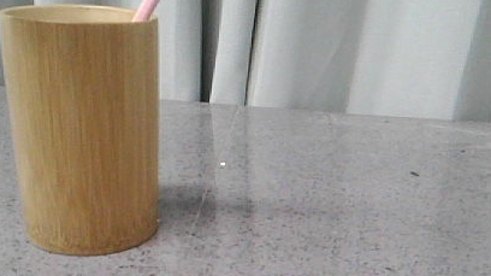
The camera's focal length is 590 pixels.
Do you know how wide the bamboo holder at (80, 63) is?
Somewhere near 0.077 metres.

Give me the longest visible dimension of the bamboo holder at (80, 63).
About 0.149 metres.

what depth is the bamboo holder at (80, 63) at
0.295 metres.

